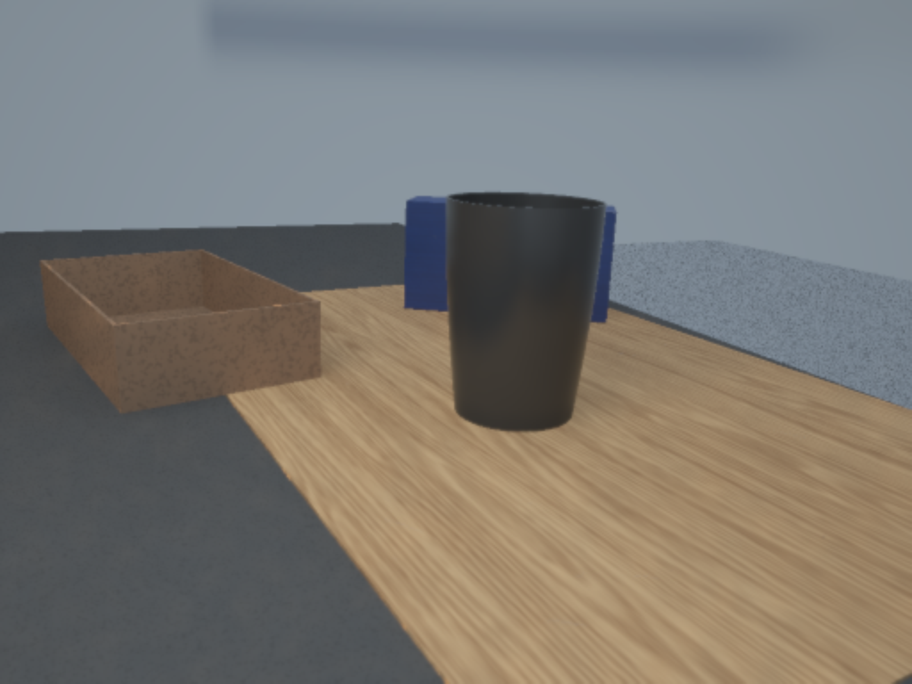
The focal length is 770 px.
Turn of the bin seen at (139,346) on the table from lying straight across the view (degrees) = 53
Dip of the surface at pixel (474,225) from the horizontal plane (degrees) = 89
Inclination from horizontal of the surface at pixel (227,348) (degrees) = 90
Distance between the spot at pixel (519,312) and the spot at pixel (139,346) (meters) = 0.197
